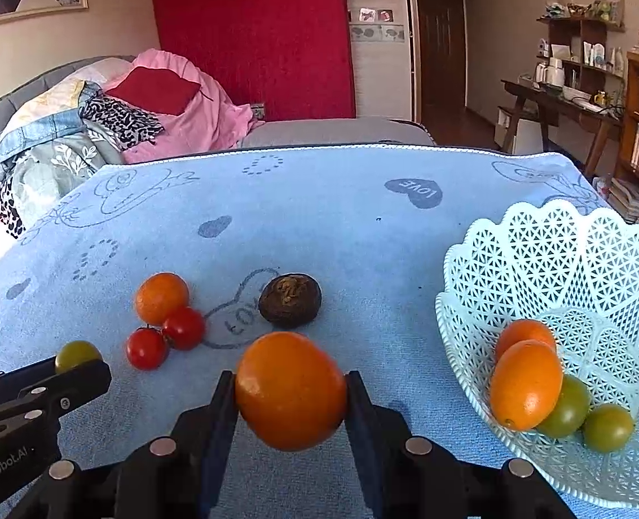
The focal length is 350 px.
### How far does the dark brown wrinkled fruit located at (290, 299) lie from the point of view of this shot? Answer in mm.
216 mm

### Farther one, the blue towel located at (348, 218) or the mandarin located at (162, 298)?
The blue towel

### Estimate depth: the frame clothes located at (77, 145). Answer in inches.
34.0 in

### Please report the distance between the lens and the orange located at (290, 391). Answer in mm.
97 mm

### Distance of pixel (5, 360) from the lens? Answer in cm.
19.3 cm

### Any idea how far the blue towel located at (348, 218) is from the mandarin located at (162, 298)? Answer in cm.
18.5 cm

